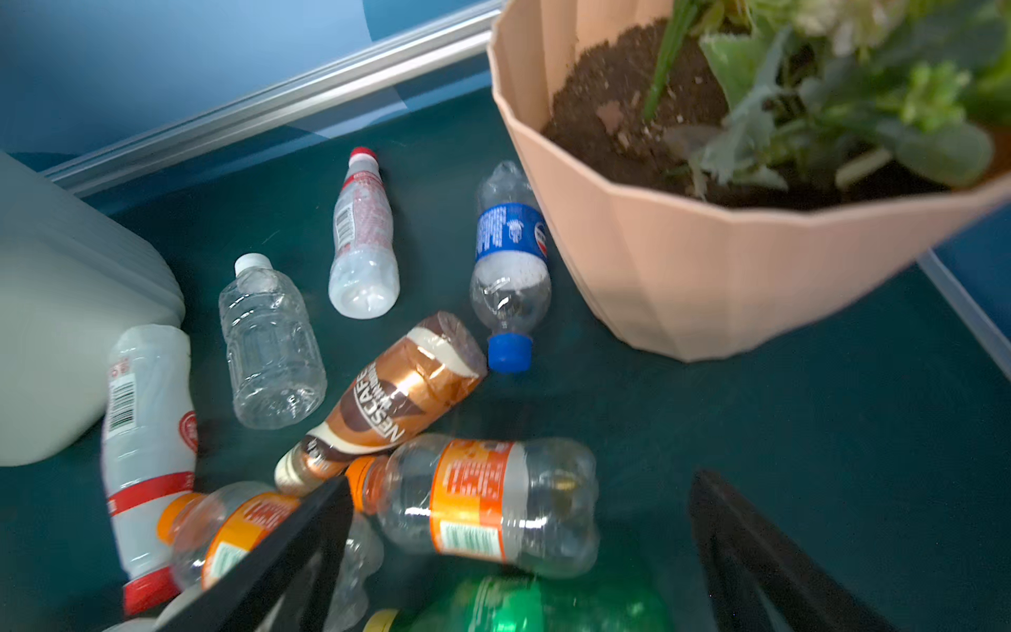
**Question:** What's the distance from my viewpoint to the brown bottle @ 423,376?
**Answer:** Looking through the camera, the brown bottle @ 423,376 is about 22.6 cm away.

**Question:** Width across the white red-banded plastic bottle @ 363,270, please.
**Answer:** The real-world width of the white red-banded plastic bottle @ 363,270 is close to 4.9 cm.

**Question:** Give me the depth of the green bottle @ 496,604.
**Answer:** The camera sees the green bottle @ 496,604 at a depth of 17.1 cm.

